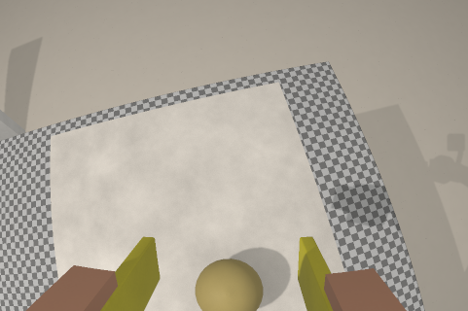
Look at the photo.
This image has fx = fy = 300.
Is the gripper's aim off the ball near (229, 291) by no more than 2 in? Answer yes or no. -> No.
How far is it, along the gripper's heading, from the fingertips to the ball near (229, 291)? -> Approx. 10.2 cm.
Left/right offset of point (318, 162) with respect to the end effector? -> Right by 9.8 cm.
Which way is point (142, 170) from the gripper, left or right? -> Left.
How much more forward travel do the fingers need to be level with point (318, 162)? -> Approx. 23.4 cm.
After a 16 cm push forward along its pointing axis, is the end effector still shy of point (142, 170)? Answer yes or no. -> Yes.
